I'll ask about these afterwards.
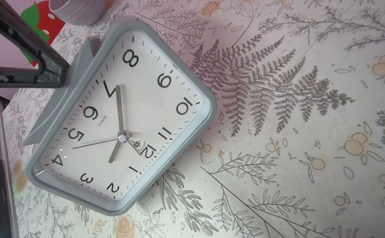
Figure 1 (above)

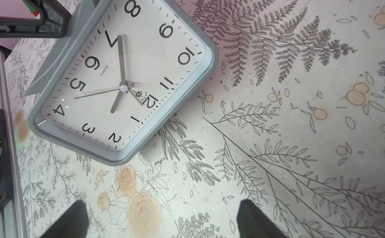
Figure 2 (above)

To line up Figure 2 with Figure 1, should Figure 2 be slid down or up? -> Down.
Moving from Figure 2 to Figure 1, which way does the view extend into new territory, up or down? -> Up.
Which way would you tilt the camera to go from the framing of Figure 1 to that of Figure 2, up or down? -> Down.
